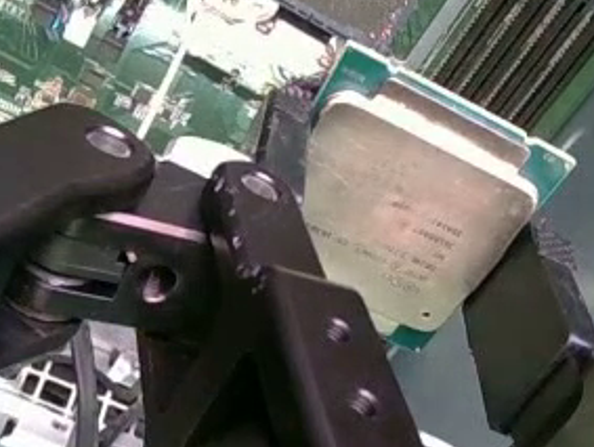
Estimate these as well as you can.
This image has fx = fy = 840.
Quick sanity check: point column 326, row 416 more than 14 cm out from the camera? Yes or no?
no

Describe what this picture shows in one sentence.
A black robotic gripper holds a computer processor with a silvery metal lid and green edges above a green circuit board.

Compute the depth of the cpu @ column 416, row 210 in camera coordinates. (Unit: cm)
approximately 14.8 cm

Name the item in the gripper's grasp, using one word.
CPU

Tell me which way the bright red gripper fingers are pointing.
The gripper fingers are black, not bright red, and they reach in toward the middle of the view from the lower part of the photo.

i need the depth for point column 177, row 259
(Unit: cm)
approximately 10.8 cm

